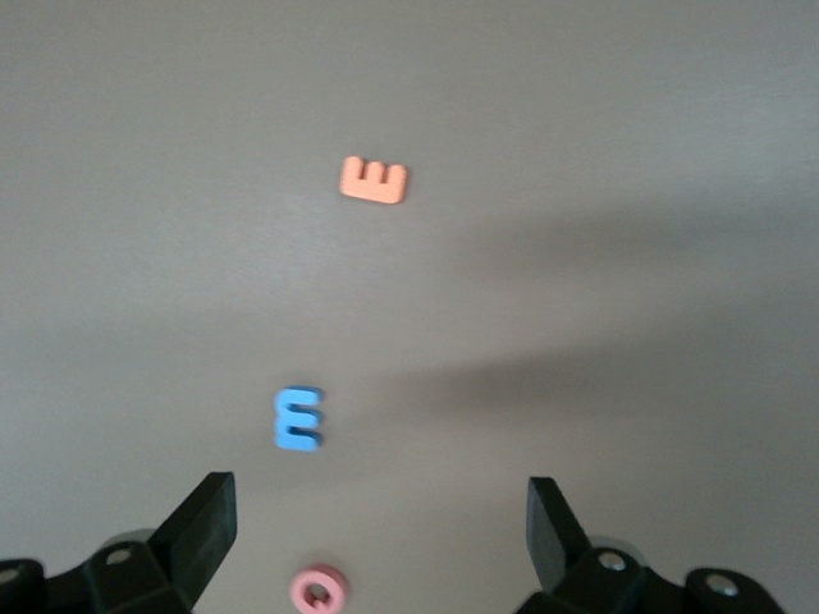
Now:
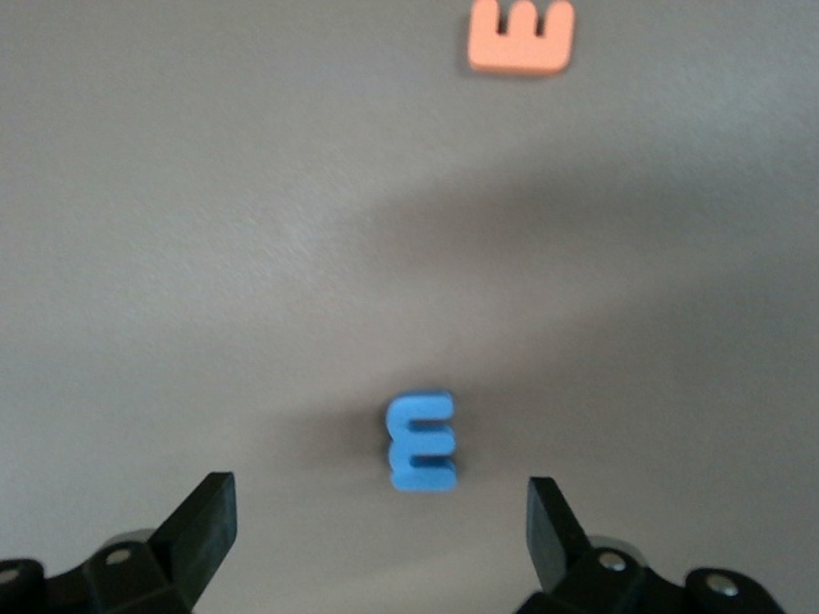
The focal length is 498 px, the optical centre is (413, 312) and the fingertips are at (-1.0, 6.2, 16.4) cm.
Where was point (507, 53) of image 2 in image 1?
[364, 189]
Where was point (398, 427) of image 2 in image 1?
[282, 408]
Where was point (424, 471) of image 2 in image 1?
[297, 437]
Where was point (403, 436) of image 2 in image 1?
[285, 413]
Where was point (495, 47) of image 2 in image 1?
[357, 185]
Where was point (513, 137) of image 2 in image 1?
[367, 236]
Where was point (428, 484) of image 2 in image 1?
[299, 446]
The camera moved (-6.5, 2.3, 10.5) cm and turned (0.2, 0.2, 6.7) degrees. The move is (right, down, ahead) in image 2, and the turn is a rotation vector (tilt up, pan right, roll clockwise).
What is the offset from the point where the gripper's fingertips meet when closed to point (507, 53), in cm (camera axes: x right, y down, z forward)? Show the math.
In image 1: (364, 189)
Lens distortion: small
Without the rotation = (364, 189) rotated by (-0.2, -0.2, -6.7) degrees = (348, 197)
Parallax in x = 348 − 507 = -159 px
Pixels from centre = 348 − 413 = -65 px
Depth = (focal length × move right − pixels from centre × move ahead) / parallax = (498 × (-6.5) − (-65) × 10.5) / (-159) = (-3237 − (-682.5)) / (-159) = -2554.5 / (-159) = 16.1 cm
Right of the camera = (x − centre x) × depth / focal length = (507 − 413) × 16.1 / 498 = 3.0 cm
Down from the camera = (y − centre y) × depth / focal length = (53 − 312) × 16.1 / 498 = -8.4 cm
From the fingertips = (right, down, depth) − fingertips = (3.0, -8.4, 16.1) − (-1.0, 6.2, 16.4) = (4.0, -14.6, -0.3) cm
If I closed now, would that point be between the fingertips? no
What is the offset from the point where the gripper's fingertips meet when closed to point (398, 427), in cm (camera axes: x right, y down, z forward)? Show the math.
In image 1: (282, 408)
Lens distortion: small
Without the rotation = (282, 408) rotated by (-0.2, -0.2, -6.7) degrees = (292, 425)
Parallax in x = 292 − 398 = -106 px
Pixels from centre = 292 − 413 = -121 px
Depth = (focal length × move right − pixels from centre × move ahead) / parallax = (498 × (-6.5) − (-121) × 10.5) / (-106) = (-3237 − (-1270.5)) / (-106) = -1966.5 / (-106) = 18.6 cm
Right of the camera = (x − centre x) × depth / focal length = (398 − 413) × 18.6 / 498 = -0.6 cm
Down from the camera = (y − centre y) × depth / focal length = (427 − 312) × 18.6 / 498 = 4.3 cm
From the fingertips = (right, down, depth) − fingertips = (-0.6, 4.3, 18.6) − (-1.0, 6.2, 16.4) = (0.4, -1.9, 2.2) cm
If I closed now, would that point be between the fingertips? no
